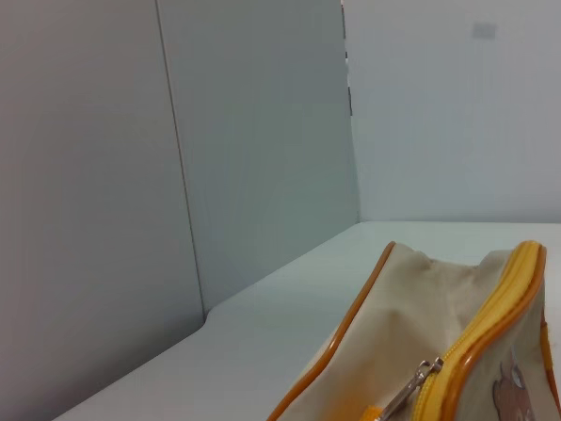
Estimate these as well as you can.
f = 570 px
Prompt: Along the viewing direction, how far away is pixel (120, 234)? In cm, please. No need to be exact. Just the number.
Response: 50

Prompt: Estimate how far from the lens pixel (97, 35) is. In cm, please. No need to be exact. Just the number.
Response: 48

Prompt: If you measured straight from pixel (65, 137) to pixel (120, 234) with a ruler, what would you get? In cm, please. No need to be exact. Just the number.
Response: 9

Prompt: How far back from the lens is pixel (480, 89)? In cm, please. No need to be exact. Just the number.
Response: 80

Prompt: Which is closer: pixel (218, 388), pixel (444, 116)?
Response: pixel (218, 388)

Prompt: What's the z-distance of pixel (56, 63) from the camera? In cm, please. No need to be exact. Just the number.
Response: 45

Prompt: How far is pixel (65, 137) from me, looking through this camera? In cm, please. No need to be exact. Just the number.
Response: 45

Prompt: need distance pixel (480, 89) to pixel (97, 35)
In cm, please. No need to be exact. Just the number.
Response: 54

